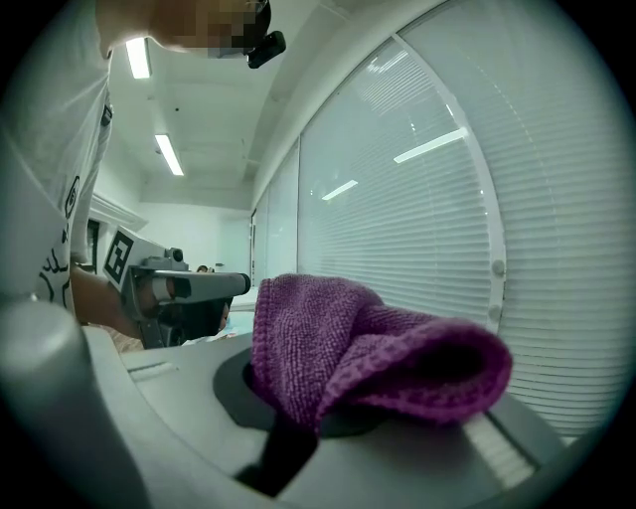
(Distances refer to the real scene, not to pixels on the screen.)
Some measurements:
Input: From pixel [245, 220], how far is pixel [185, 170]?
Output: 211.7 cm
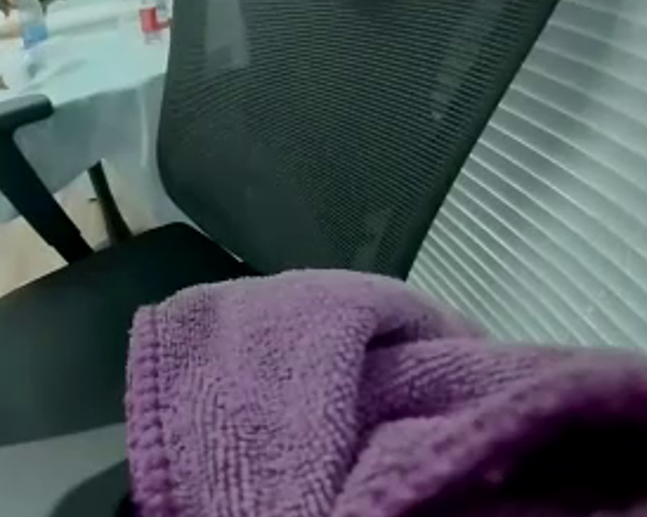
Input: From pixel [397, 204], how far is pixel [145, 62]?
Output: 60.0 cm
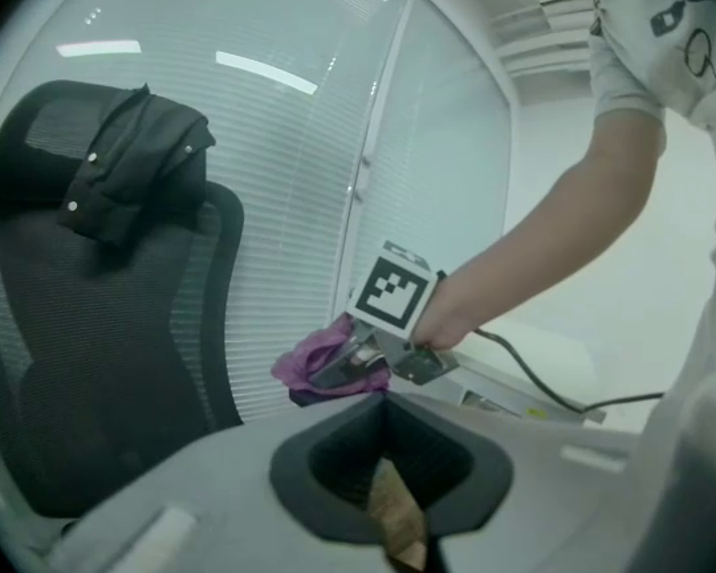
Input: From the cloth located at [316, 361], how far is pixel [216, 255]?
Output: 28.2 cm
